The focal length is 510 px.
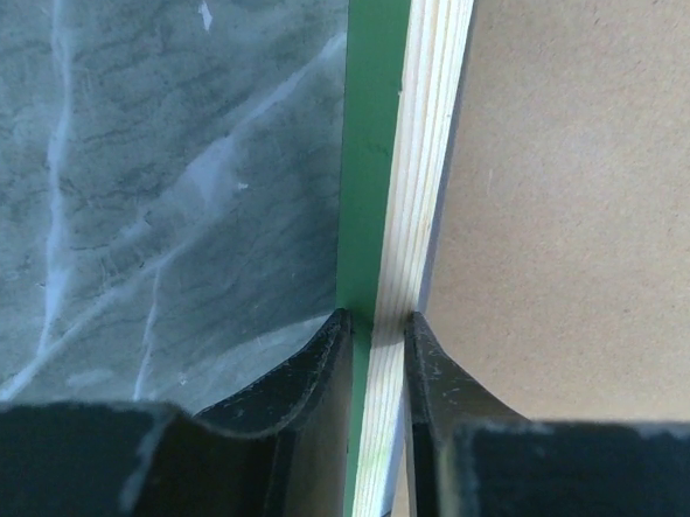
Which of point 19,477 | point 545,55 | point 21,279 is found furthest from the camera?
point 545,55

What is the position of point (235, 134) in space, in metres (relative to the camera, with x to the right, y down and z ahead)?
(-0.022, -0.025, 0.106)

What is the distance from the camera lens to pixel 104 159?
9.6 cm

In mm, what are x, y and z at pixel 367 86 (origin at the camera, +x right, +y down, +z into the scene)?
(5, -36, 106)

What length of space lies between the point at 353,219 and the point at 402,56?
44mm

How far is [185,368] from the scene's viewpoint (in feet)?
0.45

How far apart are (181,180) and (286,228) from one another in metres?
0.03

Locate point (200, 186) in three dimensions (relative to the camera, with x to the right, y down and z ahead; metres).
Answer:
(-0.030, -0.015, 0.109)

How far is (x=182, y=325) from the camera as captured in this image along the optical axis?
12.9 cm

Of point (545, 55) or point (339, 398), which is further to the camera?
point (545, 55)

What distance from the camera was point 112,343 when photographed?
121 millimetres

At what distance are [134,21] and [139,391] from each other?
0.09 metres

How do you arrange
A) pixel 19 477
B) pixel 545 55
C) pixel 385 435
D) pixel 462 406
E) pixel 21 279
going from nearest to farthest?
1. pixel 19 477
2. pixel 462 406
3. pixel 21 279
4. pixel 545 55
5. pixel 385 435

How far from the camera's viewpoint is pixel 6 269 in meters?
0.10

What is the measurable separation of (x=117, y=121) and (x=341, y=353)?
62 millimetres

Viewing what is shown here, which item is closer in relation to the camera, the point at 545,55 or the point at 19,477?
the point at 19,477

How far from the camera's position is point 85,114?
0.09 metres

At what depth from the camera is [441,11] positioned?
94 millimetres

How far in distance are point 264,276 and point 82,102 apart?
0.193ft

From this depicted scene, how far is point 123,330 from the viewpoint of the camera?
0.395 feet

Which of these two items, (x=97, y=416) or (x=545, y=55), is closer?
(x=97, y=416)

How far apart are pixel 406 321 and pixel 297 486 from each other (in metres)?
0.07

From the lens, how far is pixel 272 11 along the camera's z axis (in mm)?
95
